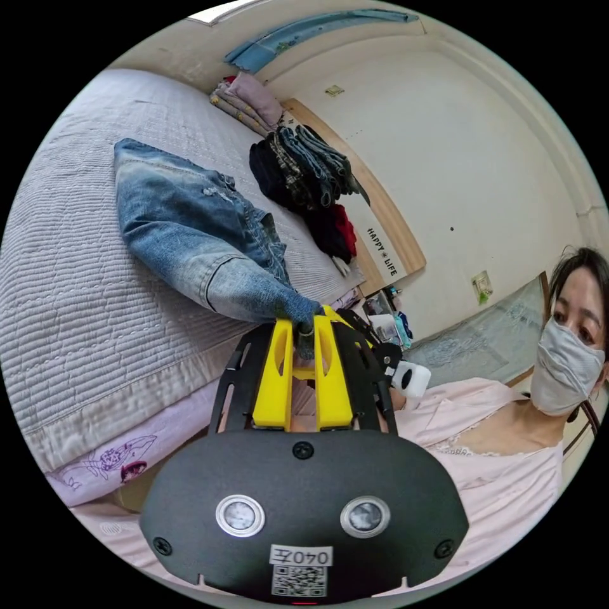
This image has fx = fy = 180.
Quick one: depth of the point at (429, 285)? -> 1127 millimetres
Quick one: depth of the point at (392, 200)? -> 1067 millimetres
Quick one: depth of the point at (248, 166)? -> 650 millimetres
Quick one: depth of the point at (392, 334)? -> 1041 millimetres
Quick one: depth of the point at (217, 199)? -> 292 millimetres
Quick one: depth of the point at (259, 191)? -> 626 millimetres
